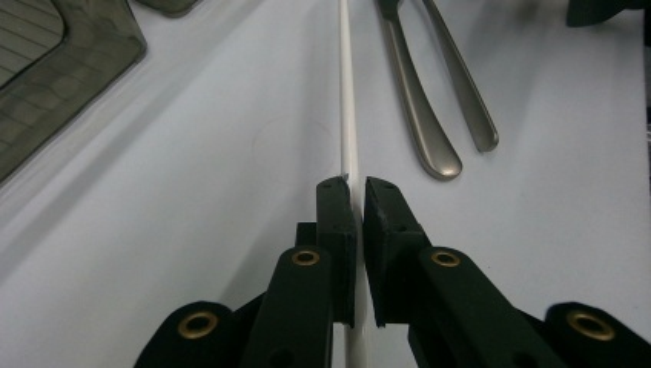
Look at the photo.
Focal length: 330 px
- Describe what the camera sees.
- A black two-fingered gripper reaches over a pale, whitish surface, with a long thin white object running beneath and between its fingers. Two metal handles lie near the top right, and part of a dark, see-through tray-like object is at the top left.
- From the camera, how far is the spot at (419, 293) (mm)?
- 66 mm.
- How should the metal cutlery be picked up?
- Close the gripper gently around the middle of one handle and lift it slowly so it doesn't slip or swing.
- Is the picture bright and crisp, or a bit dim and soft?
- It is a bit dim and soft, with a greyish cast.
- Which is farther away in this picture, the spot at (189, 262) or the thin white stick @ (349, 115)?
- The thin white stick @ (349, 115).
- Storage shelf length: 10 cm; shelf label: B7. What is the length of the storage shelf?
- 10 cm
